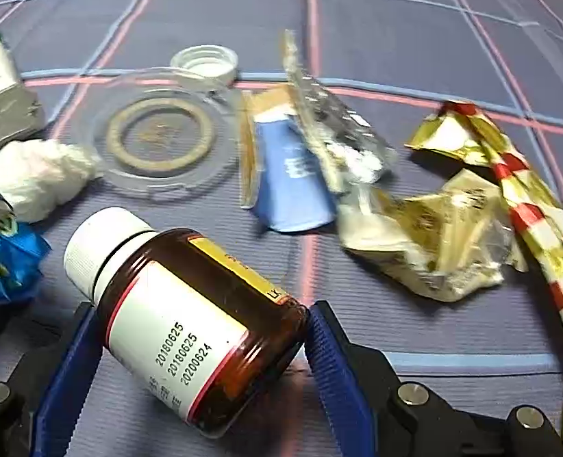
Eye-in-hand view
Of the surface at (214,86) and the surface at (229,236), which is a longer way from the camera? The surface at (214,86) is more distant.
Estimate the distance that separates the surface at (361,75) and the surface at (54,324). Straight line: 23.3 centimeters.
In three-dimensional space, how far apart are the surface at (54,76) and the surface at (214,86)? Just about 12.3 centimeters.
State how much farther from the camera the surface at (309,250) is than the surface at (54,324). About 3.1 centimeters.
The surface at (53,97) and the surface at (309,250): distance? Estimated: 19.7 centimeters.
